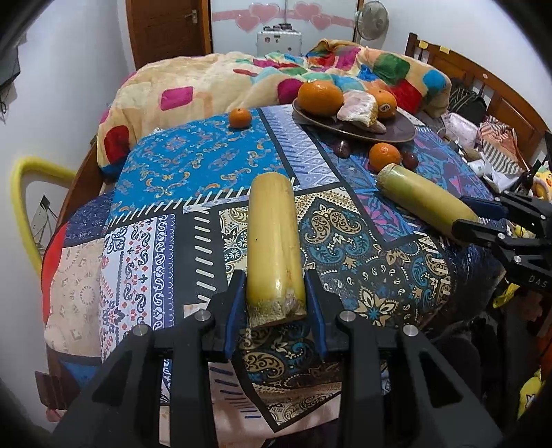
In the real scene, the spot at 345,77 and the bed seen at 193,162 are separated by 63.7 cm, point to point.
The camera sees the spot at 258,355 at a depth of 10.9 cm.
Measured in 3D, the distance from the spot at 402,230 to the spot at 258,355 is 15.2 cm.
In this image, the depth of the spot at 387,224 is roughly 16.7 cm.
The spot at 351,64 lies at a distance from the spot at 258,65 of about 40.9 cm.
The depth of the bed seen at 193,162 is 22.8 cm.
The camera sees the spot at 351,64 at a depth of 70.1 cm.
